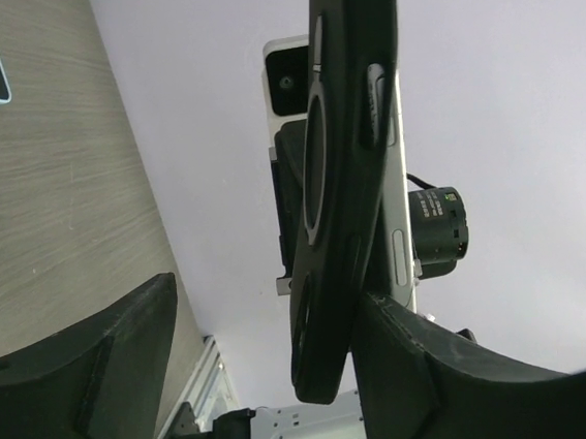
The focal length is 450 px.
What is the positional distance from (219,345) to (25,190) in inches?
21.86

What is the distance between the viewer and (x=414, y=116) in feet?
2.667

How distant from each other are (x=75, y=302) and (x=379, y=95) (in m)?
0.527

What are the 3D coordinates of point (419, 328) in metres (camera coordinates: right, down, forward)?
(0.026, 0.023, 0.095)

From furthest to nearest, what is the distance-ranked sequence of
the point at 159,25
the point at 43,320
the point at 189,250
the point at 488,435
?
the point at 189,250
the point at 159,25
the point at 43,320
the point at 488,435

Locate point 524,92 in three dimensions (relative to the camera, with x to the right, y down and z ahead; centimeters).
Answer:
(39.9, -22.0, 79.5)

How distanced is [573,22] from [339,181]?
0.859 m

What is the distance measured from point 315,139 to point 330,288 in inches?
1.80

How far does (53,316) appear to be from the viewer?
0.481m

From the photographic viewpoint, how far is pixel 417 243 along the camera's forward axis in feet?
1.071

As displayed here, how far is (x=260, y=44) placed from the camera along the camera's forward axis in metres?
0.801

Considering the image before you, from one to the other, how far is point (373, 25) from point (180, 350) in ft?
2.514

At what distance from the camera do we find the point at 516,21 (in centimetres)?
77.2

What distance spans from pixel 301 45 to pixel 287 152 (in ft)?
0.222

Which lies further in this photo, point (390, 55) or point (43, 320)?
point (43, 320)

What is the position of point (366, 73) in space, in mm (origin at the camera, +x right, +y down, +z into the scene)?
(17, -34, 104)

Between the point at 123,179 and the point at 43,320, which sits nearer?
the point at 43,320

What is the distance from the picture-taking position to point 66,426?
6.4 cm

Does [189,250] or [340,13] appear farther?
[189,250]

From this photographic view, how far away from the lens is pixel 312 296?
0.132 metres

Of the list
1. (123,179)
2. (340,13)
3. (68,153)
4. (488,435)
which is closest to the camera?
(488,435)

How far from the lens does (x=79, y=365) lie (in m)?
0.071

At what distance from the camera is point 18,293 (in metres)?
0.440
